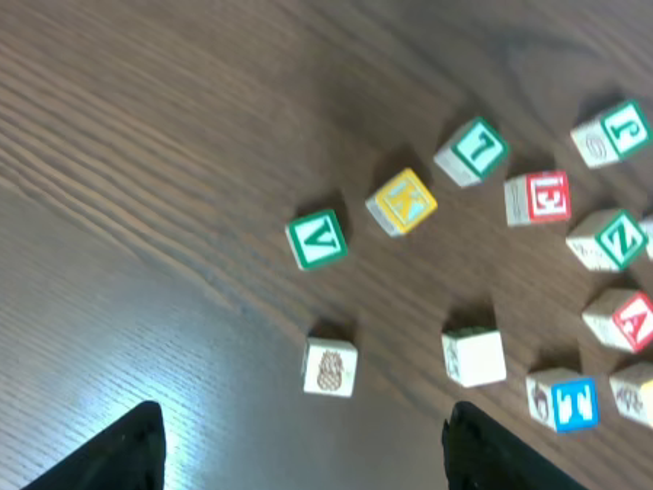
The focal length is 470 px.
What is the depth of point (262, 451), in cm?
31.9
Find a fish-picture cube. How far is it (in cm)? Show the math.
Pixel: (470, 154)
Edges: (449, 177), (495, 131)
Apparent span = √((495 - 449)² + (177 - 131)²) = 65 px
Actual span ≈ 4.0 cm
Depth = focal length × actual span / apparent span = 470 × 4.0 / 65 = 28.9 cm
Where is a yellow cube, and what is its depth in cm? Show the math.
Pixel: (403, 204)
Edges: (385, 184), (417, 224)
Apparent span = √((417 - 385)² + (224 - 184)²) = 51 px
Actual span ≈ 3.2 cm
Depth = focal length × actual span / apparent span = 470 × 3.2 / 51 = 29.5 cm
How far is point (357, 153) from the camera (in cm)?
32.4
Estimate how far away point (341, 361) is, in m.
0.292
